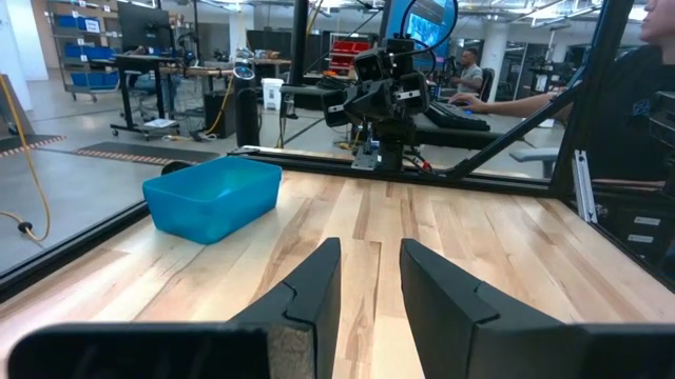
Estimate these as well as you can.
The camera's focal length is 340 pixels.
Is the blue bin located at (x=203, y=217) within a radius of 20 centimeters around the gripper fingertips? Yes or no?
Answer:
no
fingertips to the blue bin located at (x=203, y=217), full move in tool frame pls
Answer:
19.0 centimeters to the left / 12.6 centimeters down / 30.8 centimeters forward
